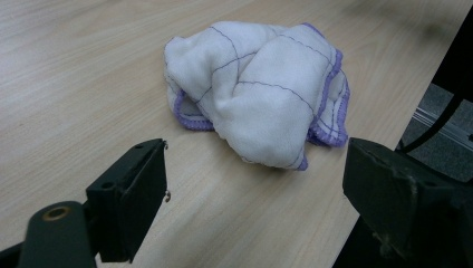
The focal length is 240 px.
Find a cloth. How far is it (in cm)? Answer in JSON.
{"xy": [258, 89], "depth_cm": 13.2}
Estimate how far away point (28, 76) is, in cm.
16.5
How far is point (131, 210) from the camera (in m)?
0.067
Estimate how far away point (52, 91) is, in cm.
16.1
